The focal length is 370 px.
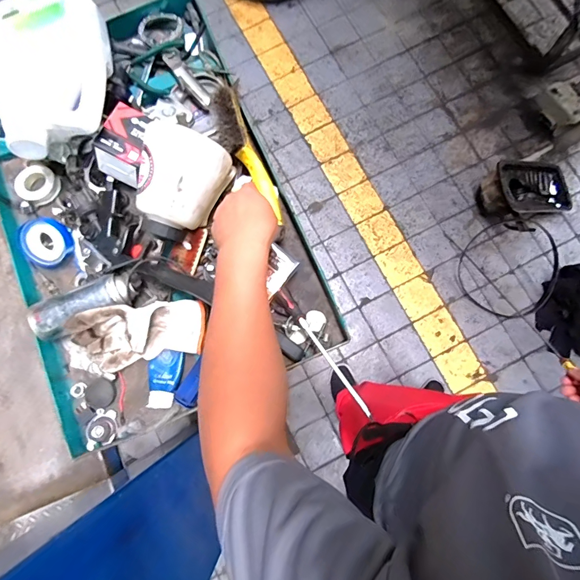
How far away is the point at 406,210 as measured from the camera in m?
1.513

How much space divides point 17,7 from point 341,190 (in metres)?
1.177

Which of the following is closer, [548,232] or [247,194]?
[247,194]

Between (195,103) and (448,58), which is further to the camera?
(448,58)

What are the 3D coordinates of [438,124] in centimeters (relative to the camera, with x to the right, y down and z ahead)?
(63.9, -71.2, 157.7)

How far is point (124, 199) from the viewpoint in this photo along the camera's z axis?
24.39 inches

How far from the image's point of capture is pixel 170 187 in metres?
0.497

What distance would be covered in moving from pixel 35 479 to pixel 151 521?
1.040 meters

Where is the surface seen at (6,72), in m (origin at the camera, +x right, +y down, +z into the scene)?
(-0.398, -0.305, 0.515)

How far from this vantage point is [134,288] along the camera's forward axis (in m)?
0.567

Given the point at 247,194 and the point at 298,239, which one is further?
the point at 298,239

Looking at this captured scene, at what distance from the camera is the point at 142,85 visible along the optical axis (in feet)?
2.015

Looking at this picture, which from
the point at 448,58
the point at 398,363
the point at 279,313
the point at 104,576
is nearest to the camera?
the point at 104,576

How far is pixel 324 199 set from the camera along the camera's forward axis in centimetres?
153.4

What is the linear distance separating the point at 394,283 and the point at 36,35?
1.268 m

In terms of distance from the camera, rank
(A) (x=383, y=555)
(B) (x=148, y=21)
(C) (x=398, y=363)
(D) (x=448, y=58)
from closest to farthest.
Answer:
(A) (x=383, y=555)
(B) (x=148, y=21)
(C) (x=398, y=363)
(D) (x=448, y=58)

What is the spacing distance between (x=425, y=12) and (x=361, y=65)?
0.405m

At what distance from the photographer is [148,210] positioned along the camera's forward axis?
0.510 m

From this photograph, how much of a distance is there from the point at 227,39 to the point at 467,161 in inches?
48.69

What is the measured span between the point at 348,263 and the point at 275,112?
75.5cm

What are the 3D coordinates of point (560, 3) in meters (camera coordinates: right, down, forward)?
(1.198, -1.266, 1.626)

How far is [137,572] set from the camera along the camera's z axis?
0.418 m

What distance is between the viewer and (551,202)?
1.457m
